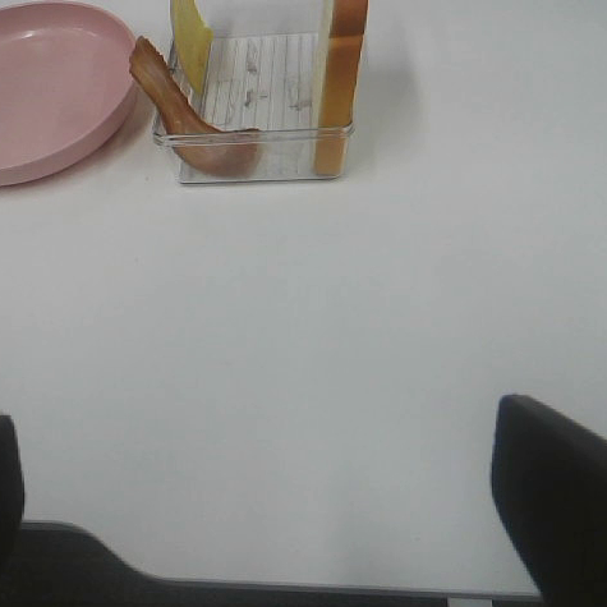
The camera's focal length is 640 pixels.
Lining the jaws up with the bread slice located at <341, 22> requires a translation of 5.8cm to the right and 8.0cm up.
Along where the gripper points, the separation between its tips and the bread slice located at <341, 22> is 27.9cm.
